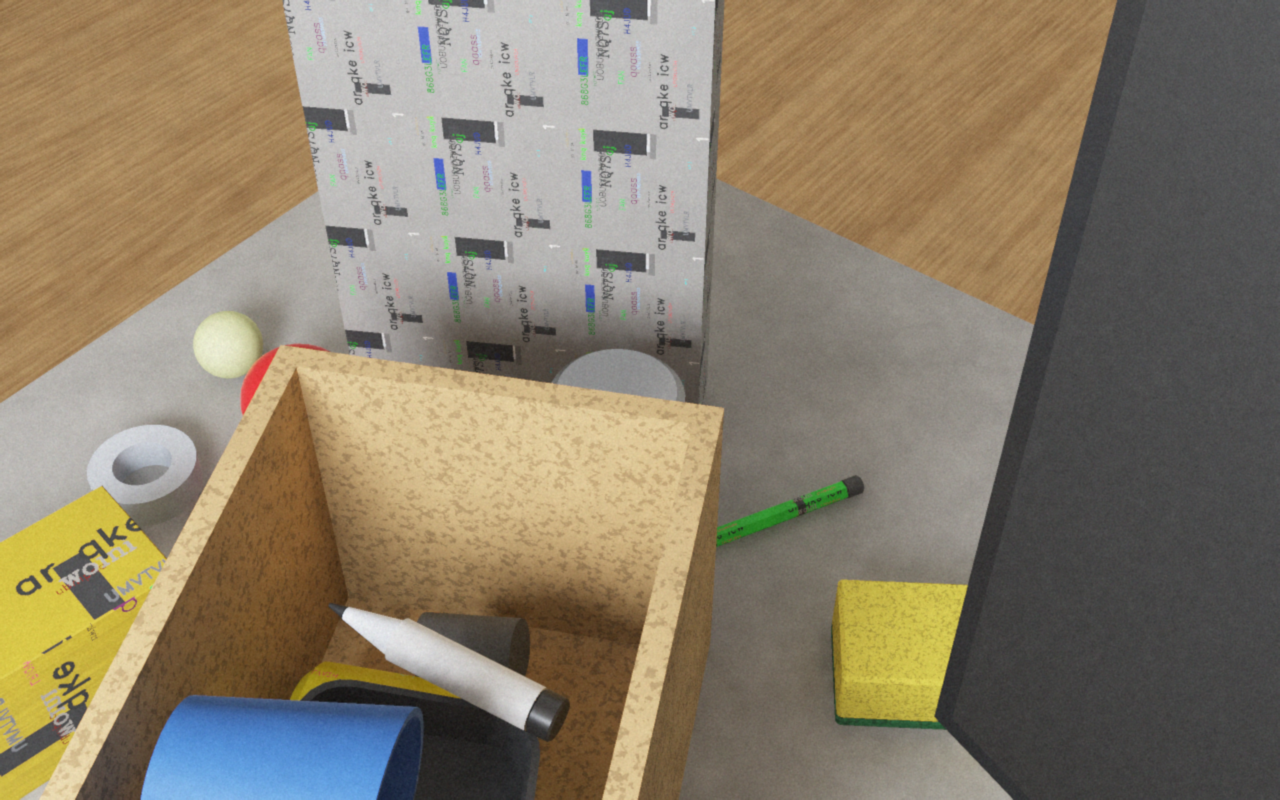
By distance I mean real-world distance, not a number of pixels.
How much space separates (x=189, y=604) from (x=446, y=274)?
0.256 meters

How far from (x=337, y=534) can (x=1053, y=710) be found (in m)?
0.364

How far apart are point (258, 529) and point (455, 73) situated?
22.5 cm

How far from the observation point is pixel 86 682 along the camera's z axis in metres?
0.689

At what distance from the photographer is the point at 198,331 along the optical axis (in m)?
0.877

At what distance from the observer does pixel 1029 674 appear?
0.542 m

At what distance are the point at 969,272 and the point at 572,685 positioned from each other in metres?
1.683

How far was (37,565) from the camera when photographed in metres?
0.694

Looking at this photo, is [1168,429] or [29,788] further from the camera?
[29,788]

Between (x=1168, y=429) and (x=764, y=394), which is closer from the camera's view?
(x=1168, y=429)

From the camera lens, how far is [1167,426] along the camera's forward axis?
0.429 m

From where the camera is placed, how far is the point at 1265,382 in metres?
0.391

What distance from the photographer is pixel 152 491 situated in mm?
810

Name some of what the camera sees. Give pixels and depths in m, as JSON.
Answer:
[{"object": "ball", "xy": [228, 344], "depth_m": 0.869}]

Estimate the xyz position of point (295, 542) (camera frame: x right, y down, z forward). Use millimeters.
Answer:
(-158, 65, 691)

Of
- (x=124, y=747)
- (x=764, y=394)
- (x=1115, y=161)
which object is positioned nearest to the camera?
(x=1115, y=161)

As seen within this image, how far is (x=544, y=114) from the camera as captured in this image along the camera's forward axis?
0.702m

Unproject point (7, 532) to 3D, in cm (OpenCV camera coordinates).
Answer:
(-34.2, 7.2, 81.4)
